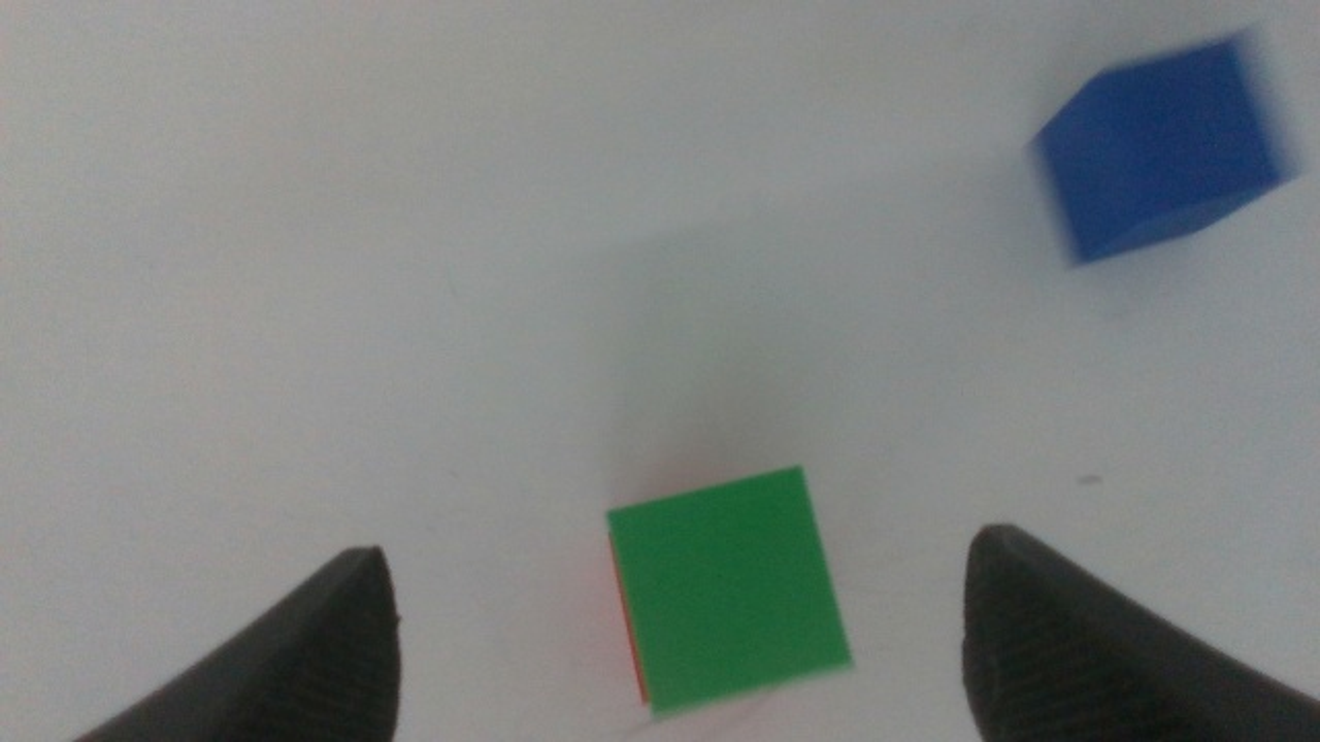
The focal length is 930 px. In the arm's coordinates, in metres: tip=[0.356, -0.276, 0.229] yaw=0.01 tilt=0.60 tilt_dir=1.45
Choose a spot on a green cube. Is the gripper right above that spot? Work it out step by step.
Green cube: at (727, 588)
Going straight down, the gripper lands at: (649, 606)
Error right in the image: about 0.017 m
Error up in the image: about 0.003 m
Image right, in the arm's axes = (cos(yaw), sin(yaw)) = (cos(0.01), sin(0.01)) = (1.000, 0.010)
Image up, in the arm's axes = (-sin(yaw), cos(yaw)) = (-0.010, 1.000)
Move = error right * image right + error up * image up = 0.017 * (1.000, 0.010) + 0.003 * (-0.010, 1.000) = (0.017, 0.003) m
Target = tip + move = (0.356, -0.276) + (0.017, 0.003) = (0.373, -0.273) m
Length of the move = sqrt(0.017^2 + 0.003^2) = 0.017 m
Lined up (within 0.02 m)? 0.017 < 0.02, so yes
